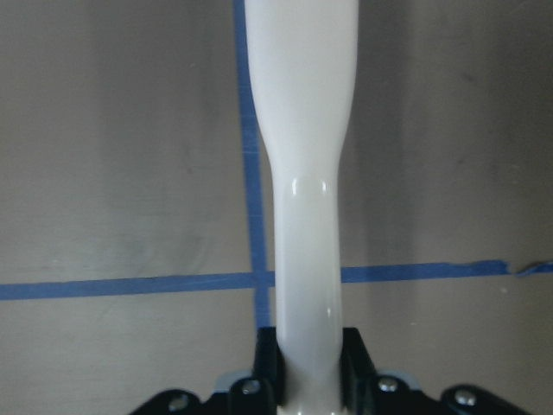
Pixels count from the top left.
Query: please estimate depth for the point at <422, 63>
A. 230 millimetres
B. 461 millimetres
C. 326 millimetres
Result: A. 230 millimetres
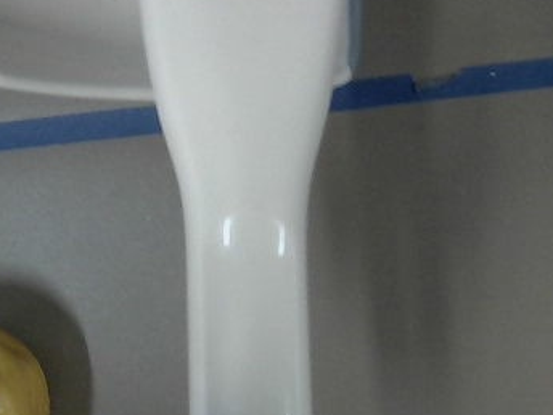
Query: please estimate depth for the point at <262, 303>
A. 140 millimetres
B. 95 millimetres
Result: A. 140 millimetres
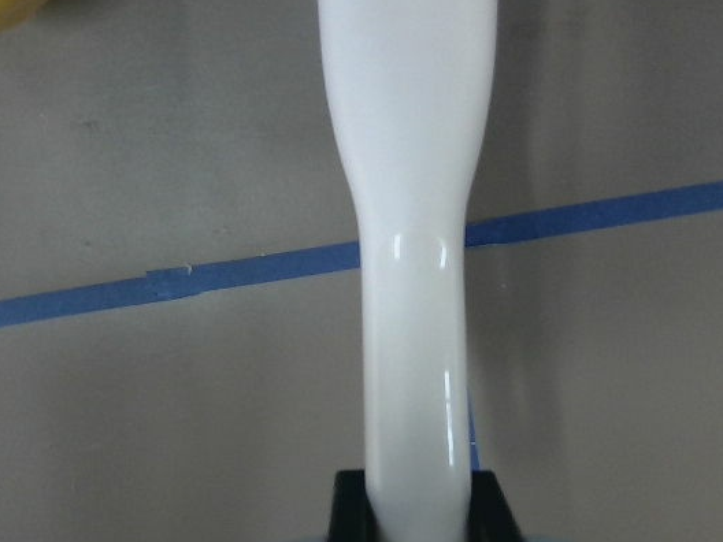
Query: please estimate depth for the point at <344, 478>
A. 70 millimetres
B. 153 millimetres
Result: B. 153 millimetres
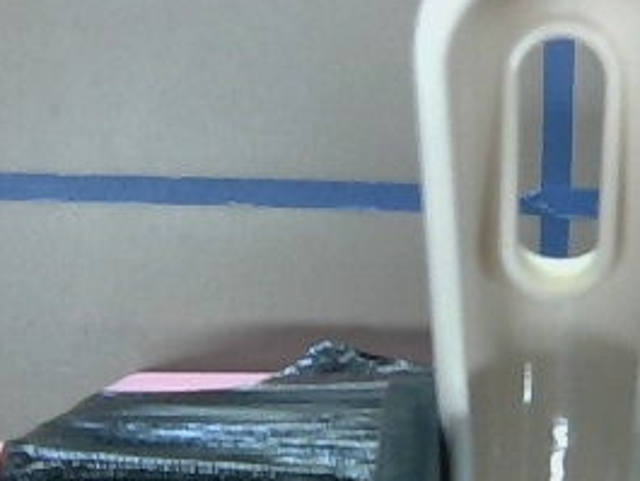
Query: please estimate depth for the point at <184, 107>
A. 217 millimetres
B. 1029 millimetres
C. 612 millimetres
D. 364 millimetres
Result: D. 364 millimetres
